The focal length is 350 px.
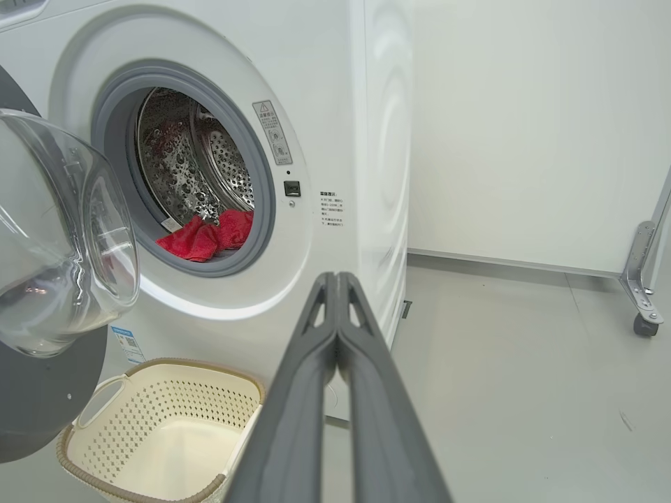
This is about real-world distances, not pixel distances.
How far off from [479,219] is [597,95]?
358 mm

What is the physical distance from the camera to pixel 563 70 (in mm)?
768

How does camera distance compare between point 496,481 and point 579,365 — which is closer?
point 496,481

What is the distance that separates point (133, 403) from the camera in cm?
59.3

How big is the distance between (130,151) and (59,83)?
0.128 meters

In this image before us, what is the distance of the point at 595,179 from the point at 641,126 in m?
0.130

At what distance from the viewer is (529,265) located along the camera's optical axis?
96.4cm

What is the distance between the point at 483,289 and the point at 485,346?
0.834 ft

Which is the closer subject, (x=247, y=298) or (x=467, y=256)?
(x=247, y=298)

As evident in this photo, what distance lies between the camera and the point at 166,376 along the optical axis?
62.0 cm

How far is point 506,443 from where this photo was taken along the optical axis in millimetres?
568

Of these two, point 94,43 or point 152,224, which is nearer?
point 94,43

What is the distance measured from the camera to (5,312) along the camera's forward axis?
11.61 inches

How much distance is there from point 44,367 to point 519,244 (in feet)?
3.338

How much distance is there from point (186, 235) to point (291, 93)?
36.5 centimetres

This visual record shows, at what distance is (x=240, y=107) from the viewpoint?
433mm

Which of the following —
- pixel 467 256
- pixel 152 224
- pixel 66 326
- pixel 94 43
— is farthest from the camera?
pixel 467 256

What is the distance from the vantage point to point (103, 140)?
1.745 ft

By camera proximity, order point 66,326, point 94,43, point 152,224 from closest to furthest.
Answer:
point 66,326 → point 94,43 → point 152,224

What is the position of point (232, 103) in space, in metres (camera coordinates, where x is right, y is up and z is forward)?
(-0.129, 0.186, 0.437)

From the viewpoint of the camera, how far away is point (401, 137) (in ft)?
2.112

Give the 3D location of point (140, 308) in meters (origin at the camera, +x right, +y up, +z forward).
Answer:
(-0.384, -0.110, 0.651)

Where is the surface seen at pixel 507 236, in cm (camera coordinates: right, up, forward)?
(46.2, 4.1, 94.8)
